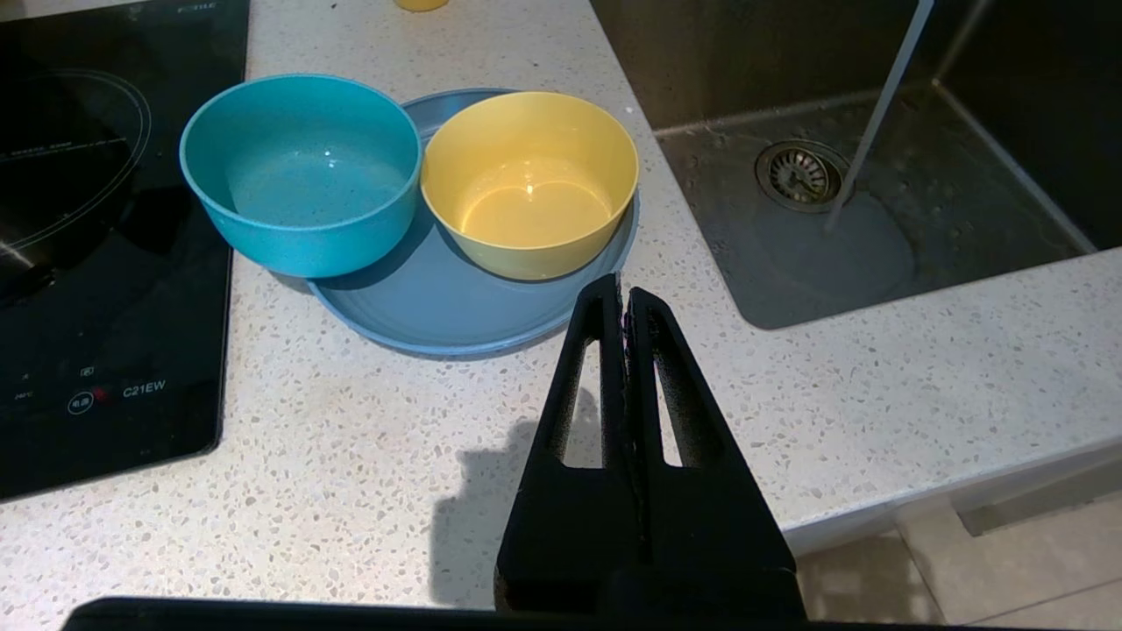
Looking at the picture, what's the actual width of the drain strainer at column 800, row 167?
9.6 centimetres.
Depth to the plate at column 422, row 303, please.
32.1 centimetres.
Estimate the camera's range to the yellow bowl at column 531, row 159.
36.3 centimetres.
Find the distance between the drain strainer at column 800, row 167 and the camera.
66.1 centimetres.
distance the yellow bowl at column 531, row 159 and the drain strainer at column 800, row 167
42.6 centimetres.
